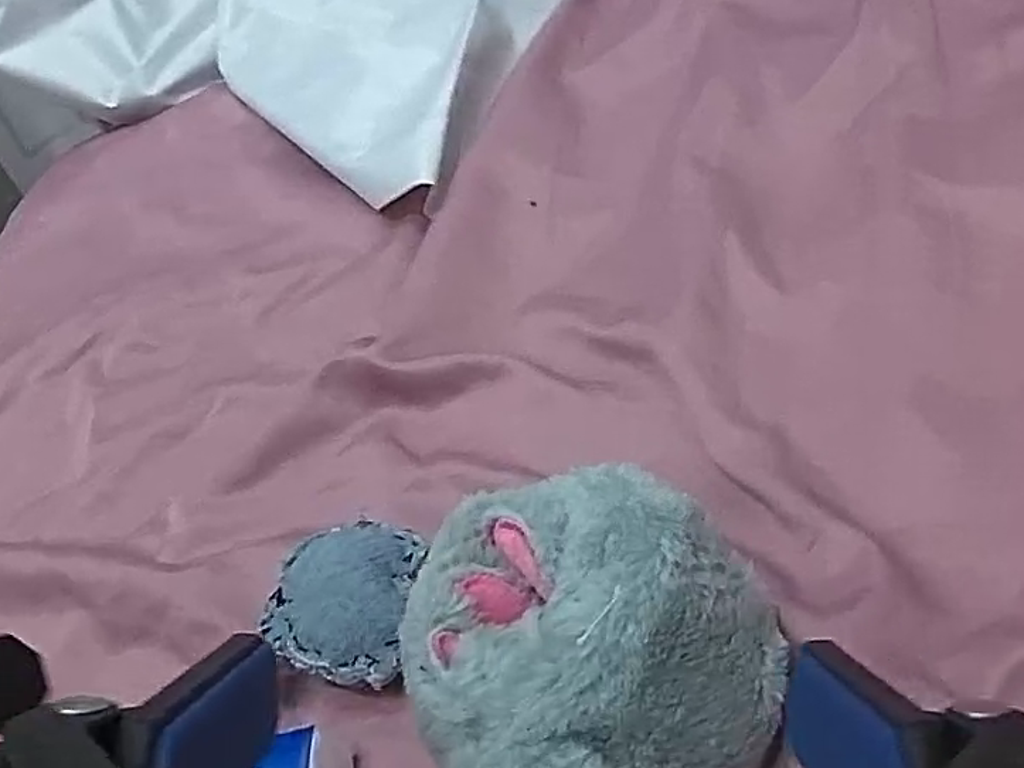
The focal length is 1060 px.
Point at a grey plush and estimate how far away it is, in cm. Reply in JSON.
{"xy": [601, 720], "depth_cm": 20.4}
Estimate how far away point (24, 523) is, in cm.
43.7
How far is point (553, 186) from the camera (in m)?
0.416
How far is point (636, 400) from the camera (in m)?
0.329
